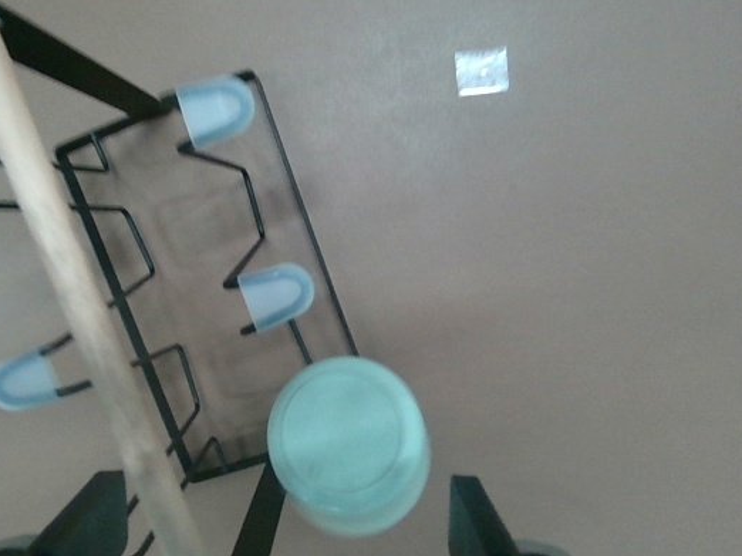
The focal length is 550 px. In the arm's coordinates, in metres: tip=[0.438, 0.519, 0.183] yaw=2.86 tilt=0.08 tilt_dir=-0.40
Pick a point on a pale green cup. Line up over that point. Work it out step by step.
Pale green cup: at (348, 444)
Where the gripper would land: (313, 416)
Error right in the picture: about 0.014 m
Error up in the picture: about -0.010 m
Picture right, in the arm's axes = (cos(yaw), sin(yaw)) = (cos(2.86), sin(2.86)) = (-0.961, 0.278)
Picture up, in the arm's axes = (-sin(yaw), cos(yaw)) = (-0.278, -0.961)
Move = error right * picture right + error up * picture up = 0.014 * (-0.961, 0.278) + (-0.010) * (-0.278, -0.961) = (-0.011, 0.014) m
Target = tip + move = (0.438, 0.519) + (-0.011, 0.014) = (0.427, 0.533) m
Distance to move = sqrt((-0.011)^2 + 0.014^2) = 0.018 m
Lined up before the move (within 0.02 m)? 0.018 < 0.02, so yes
